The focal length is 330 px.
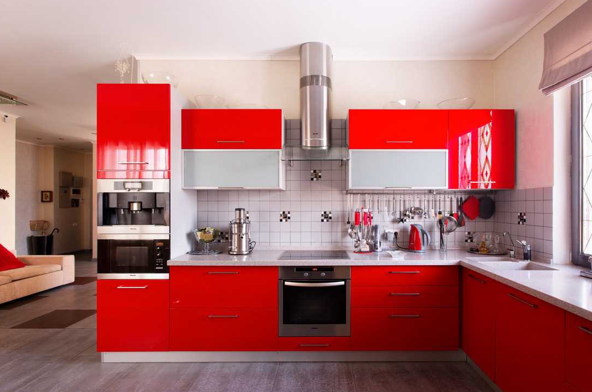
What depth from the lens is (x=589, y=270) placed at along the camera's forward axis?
85.9 inches

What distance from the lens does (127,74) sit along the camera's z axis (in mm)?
3244

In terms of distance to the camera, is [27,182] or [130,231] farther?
[27,182]

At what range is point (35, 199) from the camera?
7.42 meters

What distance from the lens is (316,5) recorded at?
2401 millimetres

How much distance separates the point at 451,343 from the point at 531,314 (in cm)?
94

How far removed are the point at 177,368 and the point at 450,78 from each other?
139 inches

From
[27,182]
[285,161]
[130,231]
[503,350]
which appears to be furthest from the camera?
[27,182]

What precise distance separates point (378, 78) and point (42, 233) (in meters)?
8.11

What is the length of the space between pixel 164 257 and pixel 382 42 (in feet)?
8.60

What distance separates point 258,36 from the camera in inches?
111

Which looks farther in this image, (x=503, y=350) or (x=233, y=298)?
(x=233, y=298)

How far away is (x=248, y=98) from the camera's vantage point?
3.20 m

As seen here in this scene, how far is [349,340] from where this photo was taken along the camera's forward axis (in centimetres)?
257

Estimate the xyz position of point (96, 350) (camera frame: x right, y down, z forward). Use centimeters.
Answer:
(-170, 131, 275)

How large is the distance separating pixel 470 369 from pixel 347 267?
1190mm

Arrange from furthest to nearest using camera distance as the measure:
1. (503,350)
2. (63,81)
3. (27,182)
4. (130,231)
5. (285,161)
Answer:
(27,182) > (63,81) > (285,161) > (130,231) > (503,350)

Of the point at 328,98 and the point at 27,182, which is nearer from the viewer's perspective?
the point at 328,98

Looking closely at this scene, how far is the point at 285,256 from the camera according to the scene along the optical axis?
273 centimetres

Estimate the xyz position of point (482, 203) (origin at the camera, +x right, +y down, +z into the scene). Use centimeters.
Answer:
(176, 7, 314)

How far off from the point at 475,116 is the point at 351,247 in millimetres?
1576

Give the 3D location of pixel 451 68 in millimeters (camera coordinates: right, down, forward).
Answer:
(1514, -1244, 3236)

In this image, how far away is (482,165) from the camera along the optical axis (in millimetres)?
2830
